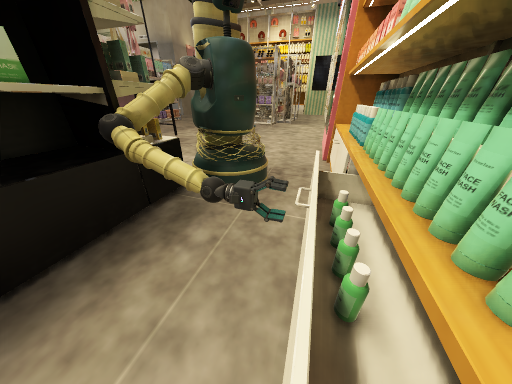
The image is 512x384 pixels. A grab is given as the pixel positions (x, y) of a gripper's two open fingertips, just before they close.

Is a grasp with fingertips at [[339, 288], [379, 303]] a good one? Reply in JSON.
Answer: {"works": false, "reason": "misses"}

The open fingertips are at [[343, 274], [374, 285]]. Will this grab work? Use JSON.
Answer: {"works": true}

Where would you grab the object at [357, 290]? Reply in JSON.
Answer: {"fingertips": [[345, 272], [371, 287]]}

